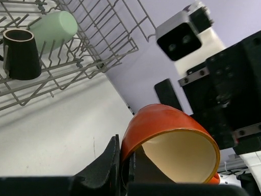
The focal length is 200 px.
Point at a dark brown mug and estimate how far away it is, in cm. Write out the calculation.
Location: (21, 55)
Opposite edges: (10, 29), (22, 79)
Span in pixels = √((22 - 10)² + (79 - 29)²) = 51 px
Actual span ≈ 9.4 cm
Depth = focal length × actual span / span in pixels = 200 × 9.4 / 51 = 36.9 cm
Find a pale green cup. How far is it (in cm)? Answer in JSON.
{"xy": [54, 28], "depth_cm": 43.2}
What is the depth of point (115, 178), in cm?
7.5
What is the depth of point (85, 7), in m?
0.634
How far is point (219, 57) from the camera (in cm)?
20.3
